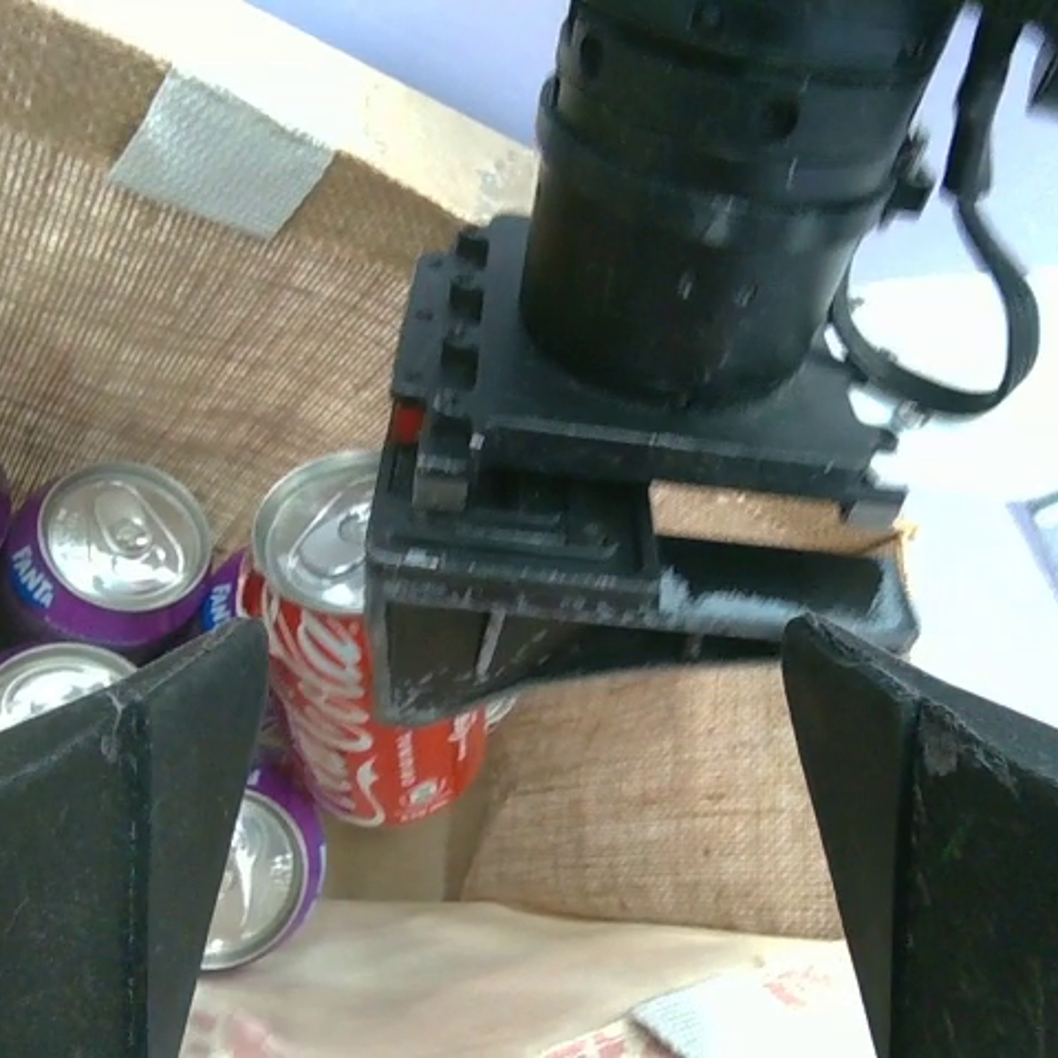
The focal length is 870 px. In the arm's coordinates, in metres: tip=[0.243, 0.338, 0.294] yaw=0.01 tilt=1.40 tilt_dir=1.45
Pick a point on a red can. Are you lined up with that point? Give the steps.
Red can: at (371, 772)
Spot straight below the gripper: (523, 632)
Offset right in the picture ≈ 0.029 m, ignoring height (the point only appears left of the landing spot because of the viewpoint)
Offset up in the picture ≈ -0.002 m
Picture right, in the arm's axes = (cos(yaw), sin(yaw)) = (cos(0.01), sin(0.01)) = (1.000, 0.010)
Picture up, in the arm's axes = (-sin(yaw), cos(yaw)) = (-0.010, 1.000)
Move = offset right × picture right + offset up × picture up = 0.029 × (1.000, 0.010) + (-0.002) × (-0.010, 1.000) = (0.029, -0.002) m
Target = tip + move = (0.243, 0.338) + (0.029, -0.002) = (0.272, 0.336) m
Distance to move = √(0.029² + (-0.002)²) = 0.029 m
Lined up (within 0.02 m)? 0.029 ≥ 0.02, so no
